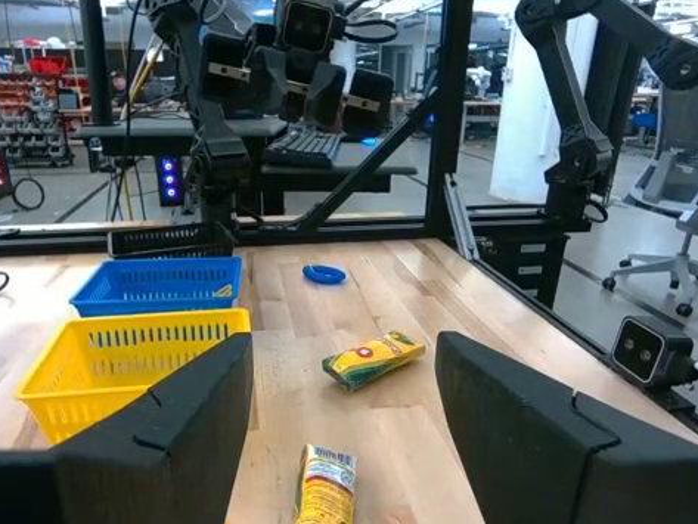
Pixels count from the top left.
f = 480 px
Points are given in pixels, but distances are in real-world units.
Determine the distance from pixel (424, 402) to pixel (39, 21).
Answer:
Roughly 553.5 centimeters.
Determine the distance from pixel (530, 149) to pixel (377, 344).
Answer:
Roughly 361.0 centimeters.
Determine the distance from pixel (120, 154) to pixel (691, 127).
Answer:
Roughly 216.3 centimeters.
